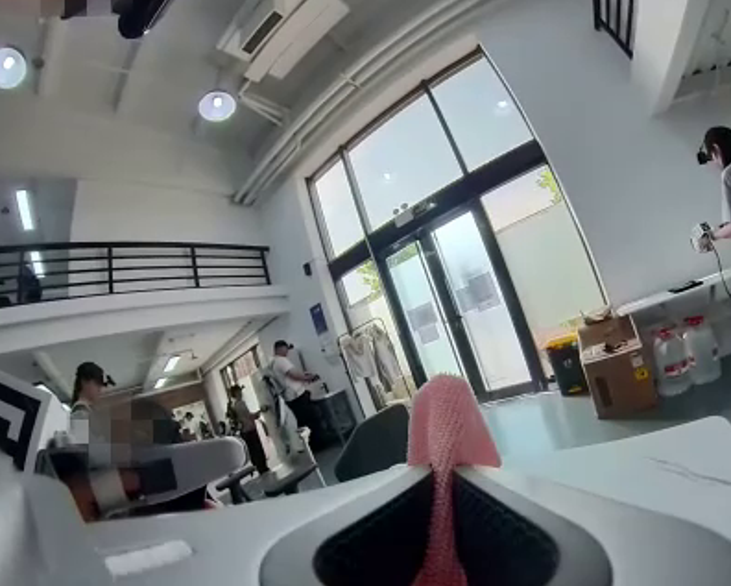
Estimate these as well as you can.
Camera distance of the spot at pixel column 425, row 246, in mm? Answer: 3454 millimeters
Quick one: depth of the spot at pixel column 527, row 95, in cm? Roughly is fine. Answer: 232 centimeters
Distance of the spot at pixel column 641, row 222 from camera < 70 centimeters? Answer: No
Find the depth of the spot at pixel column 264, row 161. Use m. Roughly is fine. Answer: 4.48 meters
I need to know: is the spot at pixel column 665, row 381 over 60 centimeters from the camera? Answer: Yes
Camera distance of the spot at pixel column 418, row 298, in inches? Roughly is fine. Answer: 140 inches
